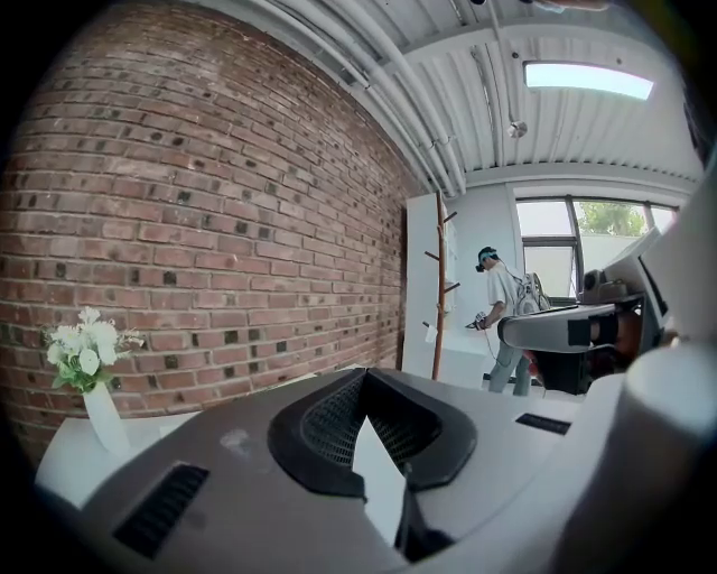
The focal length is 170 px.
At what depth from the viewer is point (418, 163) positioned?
156.1 centimetres

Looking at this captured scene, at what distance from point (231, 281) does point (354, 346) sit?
680mm

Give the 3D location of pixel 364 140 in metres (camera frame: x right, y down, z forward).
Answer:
(0.022, -0.994, 0.950)

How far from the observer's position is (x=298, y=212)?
24.63 inches

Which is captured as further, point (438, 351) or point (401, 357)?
point (401, 357)

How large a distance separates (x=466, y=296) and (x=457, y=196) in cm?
141.2

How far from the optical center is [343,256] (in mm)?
829

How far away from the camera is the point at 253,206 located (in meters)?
0.486

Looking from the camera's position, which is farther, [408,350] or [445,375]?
[408,350]

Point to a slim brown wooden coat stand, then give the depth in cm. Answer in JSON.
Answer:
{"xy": [440, 294], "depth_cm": 82.6}

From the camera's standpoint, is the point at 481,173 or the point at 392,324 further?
the point at 481,173

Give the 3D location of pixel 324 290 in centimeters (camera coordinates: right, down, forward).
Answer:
(-16.5, 2.4, 74.0)

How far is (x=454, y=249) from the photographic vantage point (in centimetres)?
168.6

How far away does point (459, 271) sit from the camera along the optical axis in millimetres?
2052

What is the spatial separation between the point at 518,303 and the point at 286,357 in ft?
5.075

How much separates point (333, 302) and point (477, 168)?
271.9cm

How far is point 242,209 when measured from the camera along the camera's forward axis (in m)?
0.458

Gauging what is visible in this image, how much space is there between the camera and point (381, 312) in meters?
1.111
